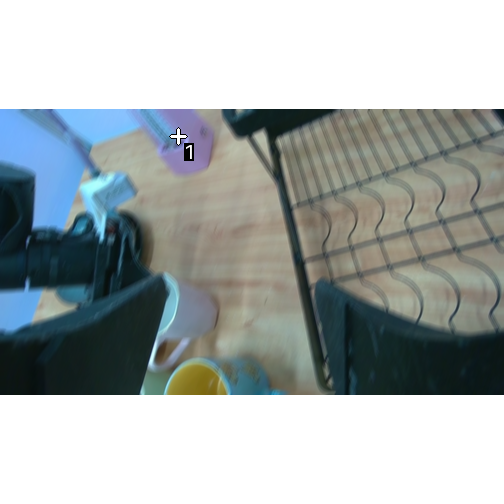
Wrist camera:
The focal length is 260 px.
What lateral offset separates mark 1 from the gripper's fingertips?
5.2 in to the left
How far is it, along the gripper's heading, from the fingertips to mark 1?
about 15.6 in
